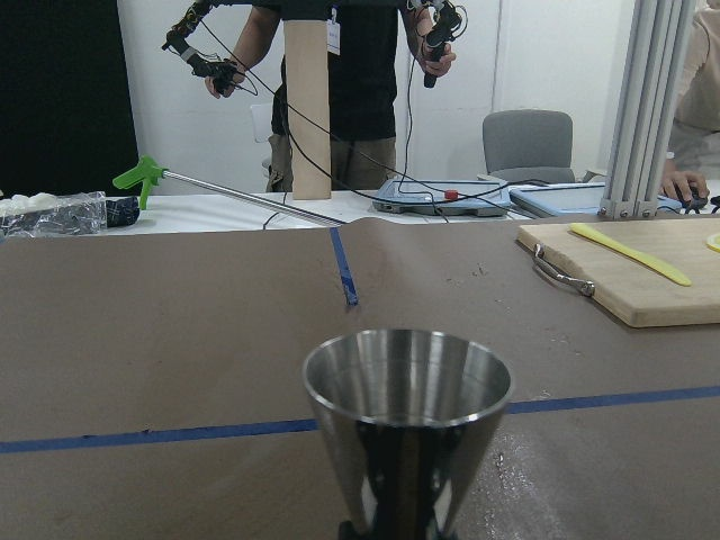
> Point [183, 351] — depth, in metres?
0.385 m.
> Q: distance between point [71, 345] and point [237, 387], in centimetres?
14.9 cm.
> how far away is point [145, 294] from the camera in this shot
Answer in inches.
18.9 in.
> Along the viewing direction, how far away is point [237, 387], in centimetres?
34.1 cm.
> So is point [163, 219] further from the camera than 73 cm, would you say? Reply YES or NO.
YES.
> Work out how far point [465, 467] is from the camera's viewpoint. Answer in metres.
0.172 m.
